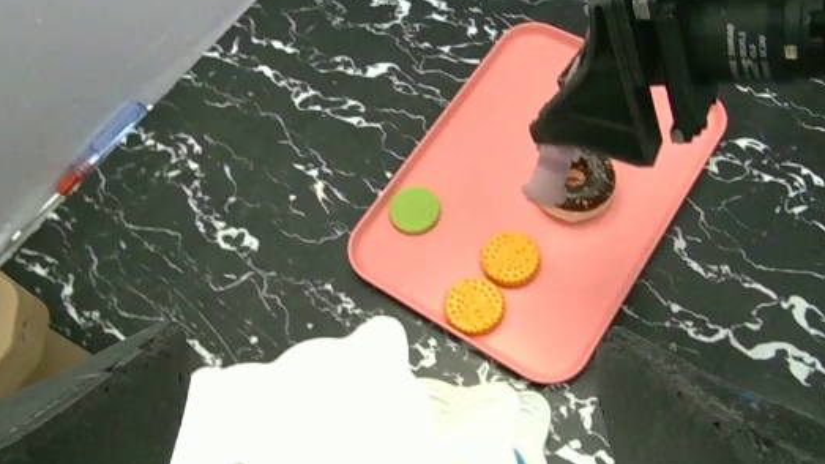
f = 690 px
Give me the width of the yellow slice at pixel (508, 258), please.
5 cm
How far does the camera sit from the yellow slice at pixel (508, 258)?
56 cm
